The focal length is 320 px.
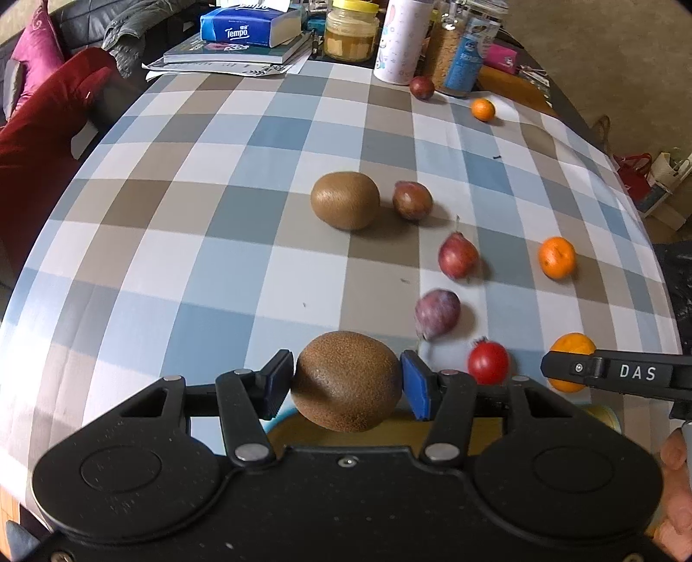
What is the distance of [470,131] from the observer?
404mm

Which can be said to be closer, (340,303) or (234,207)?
(340,303)

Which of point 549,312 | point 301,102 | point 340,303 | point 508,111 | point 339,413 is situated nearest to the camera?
point 339,413

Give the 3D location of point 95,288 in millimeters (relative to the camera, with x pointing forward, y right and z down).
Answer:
(225, -229, 6)

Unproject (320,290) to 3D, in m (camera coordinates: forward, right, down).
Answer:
(0.256, -0.023, 0.007)

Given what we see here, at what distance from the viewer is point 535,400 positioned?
8.1cm

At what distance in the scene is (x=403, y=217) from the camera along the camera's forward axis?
303 mm

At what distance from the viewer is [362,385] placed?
13.2cm

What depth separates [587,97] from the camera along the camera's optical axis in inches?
48.01

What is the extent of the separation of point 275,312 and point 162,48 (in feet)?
2.485

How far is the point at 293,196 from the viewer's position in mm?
298

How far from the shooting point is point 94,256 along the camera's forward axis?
23.8 centimetres

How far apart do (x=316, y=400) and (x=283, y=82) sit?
17.48 inches

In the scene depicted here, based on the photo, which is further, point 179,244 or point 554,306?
point 554,306

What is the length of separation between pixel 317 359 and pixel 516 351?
200 mm

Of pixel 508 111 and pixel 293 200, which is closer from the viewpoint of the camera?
pixel 293 200

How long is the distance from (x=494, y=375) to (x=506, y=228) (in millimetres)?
177

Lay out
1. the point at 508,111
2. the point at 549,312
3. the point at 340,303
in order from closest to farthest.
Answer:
the point at 340,303 → the point at 549,312 → the point at 508,111

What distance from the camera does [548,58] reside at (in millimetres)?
1116

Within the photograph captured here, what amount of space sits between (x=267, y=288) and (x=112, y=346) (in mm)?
142

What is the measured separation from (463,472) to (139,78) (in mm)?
787

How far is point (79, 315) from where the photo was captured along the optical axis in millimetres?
210

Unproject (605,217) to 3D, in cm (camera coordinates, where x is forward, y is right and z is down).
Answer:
(37.7, 39.9, -10.0)
